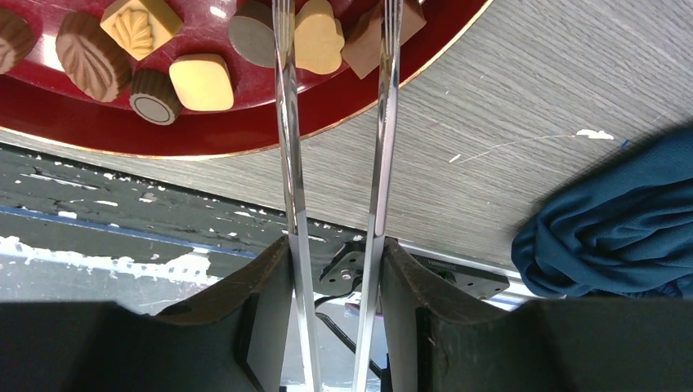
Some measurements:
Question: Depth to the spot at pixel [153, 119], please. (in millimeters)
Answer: 170 millimeters.

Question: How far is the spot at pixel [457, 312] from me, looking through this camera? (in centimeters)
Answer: 7.0 centimeters.

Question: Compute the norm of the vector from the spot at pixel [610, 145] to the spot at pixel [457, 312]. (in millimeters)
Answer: 237 millimeters.

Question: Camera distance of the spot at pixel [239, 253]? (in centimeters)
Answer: 30.2 centimeters.

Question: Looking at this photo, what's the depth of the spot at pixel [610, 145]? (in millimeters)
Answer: 236 millimeters.

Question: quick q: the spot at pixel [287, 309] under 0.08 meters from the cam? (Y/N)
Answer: N.

